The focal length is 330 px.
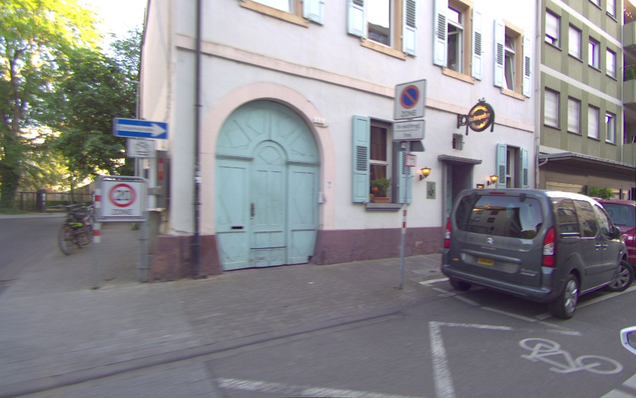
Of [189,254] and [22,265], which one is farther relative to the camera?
[22,265]

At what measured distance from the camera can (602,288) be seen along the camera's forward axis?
250 inches

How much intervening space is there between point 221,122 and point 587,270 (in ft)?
21.9

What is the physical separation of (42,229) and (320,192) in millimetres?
12369

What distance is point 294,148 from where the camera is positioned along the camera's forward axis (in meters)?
7.13

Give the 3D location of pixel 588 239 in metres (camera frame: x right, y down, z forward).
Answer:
(4.28, 0.59, 5.21)

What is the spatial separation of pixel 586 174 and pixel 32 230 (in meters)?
23.1

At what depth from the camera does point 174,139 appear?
18.6ft

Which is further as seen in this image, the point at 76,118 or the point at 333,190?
the point at 76,118

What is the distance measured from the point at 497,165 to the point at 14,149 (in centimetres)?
3311

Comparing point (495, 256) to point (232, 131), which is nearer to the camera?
point (495, 256)

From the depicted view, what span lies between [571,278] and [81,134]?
19.9 meters

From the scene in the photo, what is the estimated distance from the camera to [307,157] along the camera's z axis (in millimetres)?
7262

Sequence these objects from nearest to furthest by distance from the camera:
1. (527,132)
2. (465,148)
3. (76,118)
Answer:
(465,148), (527,132), (76,118)

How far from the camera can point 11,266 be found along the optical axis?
6.40 metres

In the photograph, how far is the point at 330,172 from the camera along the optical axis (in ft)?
24.0

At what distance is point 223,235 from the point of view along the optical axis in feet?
20.6

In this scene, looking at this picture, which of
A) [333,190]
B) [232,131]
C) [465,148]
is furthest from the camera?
[465,148]

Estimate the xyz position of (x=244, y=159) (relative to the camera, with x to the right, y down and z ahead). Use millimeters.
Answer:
(-1507, -812, 6497)

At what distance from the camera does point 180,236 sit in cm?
571

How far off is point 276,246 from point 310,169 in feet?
5.93

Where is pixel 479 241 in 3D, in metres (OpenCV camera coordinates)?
(2.46, 0.59, 5.04)

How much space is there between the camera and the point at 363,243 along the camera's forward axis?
779 centimetres
